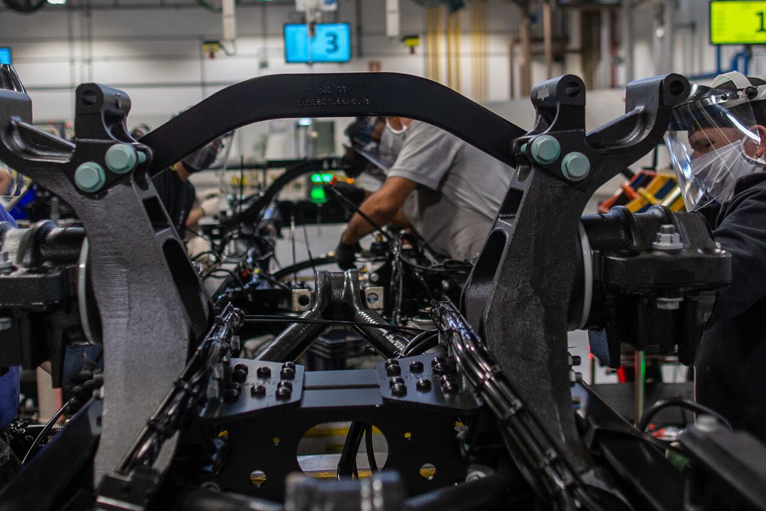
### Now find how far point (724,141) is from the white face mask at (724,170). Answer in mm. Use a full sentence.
The straight-line distance between the white face mask at (724,170) and point (724,141) is 65 mm.

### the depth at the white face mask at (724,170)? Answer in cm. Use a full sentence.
The white face mask at (724,170) appears at a camera distance of 195.4 cm.

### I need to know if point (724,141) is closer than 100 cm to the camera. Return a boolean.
false

